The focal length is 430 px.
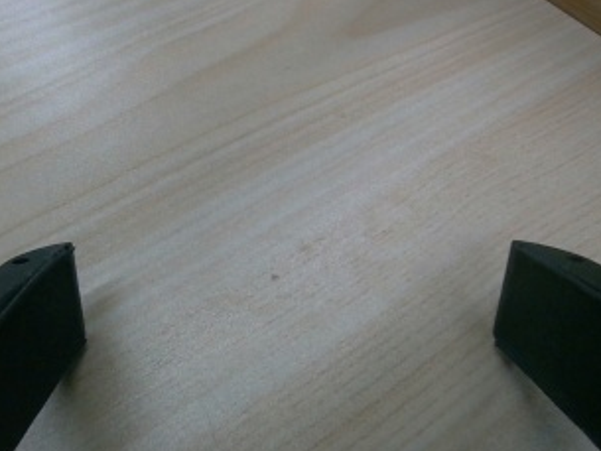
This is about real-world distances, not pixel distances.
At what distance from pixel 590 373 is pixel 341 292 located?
0.066m

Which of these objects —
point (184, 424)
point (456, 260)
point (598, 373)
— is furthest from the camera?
point (456, 260)

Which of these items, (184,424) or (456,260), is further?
(456,260)

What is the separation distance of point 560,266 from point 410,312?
54 millimetres

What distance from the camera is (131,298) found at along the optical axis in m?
0.126

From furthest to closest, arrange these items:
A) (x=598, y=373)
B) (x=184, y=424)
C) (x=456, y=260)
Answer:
(x=456, y=260)
(x=184, y=424)
(x=598, y=373)

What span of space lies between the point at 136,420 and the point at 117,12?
0.171 metres

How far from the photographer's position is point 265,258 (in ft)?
0.447

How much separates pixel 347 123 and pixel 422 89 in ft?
0.119

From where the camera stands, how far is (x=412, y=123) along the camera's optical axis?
0.552 feet

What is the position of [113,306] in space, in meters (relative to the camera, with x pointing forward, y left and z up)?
(0.124, 0.057, -0.024)

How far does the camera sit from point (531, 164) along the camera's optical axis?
0.543 feet

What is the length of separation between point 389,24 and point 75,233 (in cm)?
15.7

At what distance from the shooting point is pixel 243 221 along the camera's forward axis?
14.2 centimetres

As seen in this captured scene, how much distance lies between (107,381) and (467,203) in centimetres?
12.9

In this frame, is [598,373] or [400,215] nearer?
[598,373]

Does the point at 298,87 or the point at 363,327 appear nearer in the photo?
the point at 363,327

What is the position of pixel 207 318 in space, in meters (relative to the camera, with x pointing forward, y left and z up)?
(0.126, 0.028, -0.028)

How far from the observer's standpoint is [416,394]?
12.3 cm

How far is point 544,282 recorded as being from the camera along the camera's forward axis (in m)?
0.088

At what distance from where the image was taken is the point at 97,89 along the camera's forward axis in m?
0.163

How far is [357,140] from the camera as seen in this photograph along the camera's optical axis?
162mm

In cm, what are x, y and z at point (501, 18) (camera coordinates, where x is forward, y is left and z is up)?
(20.3, -9.0, 9.3)
